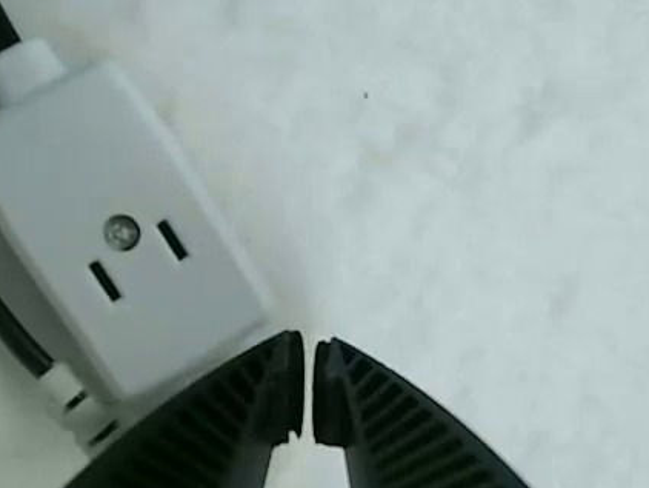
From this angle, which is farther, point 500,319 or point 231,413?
point 500,319

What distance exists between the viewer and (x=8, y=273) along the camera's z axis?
12.7 centimetres

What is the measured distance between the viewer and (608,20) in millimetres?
143

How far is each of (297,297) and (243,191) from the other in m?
0.023

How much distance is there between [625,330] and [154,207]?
98mm

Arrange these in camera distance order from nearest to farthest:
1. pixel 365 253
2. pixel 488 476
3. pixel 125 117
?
pixel 488 476, pixel 125 117, pixel 365 253

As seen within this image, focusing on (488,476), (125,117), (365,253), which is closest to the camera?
(488,476)

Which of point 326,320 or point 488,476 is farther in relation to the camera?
point 326,320

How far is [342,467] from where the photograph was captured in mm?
136

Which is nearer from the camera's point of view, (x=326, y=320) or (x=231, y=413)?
(x=231, y=413)

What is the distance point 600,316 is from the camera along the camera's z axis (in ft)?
0.468

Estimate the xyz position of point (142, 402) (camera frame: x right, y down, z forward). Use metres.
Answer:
(-0.030, 0.026, 0.115)

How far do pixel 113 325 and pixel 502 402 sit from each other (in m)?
0.078

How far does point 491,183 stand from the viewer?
0.455ft

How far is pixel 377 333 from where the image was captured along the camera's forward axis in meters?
0.136

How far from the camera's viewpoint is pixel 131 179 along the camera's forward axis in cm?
11.5

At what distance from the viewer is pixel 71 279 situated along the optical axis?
0.370 feet

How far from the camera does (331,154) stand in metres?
0.135

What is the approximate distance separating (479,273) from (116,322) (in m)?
0.070

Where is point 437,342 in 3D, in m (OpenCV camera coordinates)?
(0.023, 0.020, 0.138)

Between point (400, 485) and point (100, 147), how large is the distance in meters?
0.071

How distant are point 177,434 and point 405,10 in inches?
3.53

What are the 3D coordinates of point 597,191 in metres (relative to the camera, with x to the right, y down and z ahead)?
(0.056, -0.011, 0.142)
